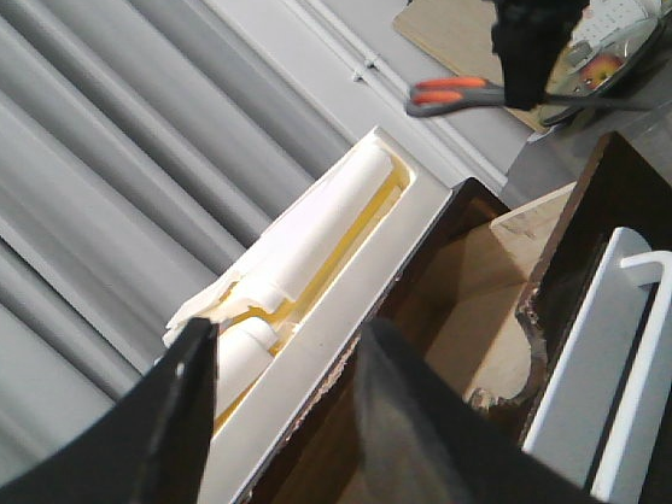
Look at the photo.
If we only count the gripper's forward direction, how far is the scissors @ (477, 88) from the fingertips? 38.9 cm more.
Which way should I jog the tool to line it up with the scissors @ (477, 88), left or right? The answer is right.
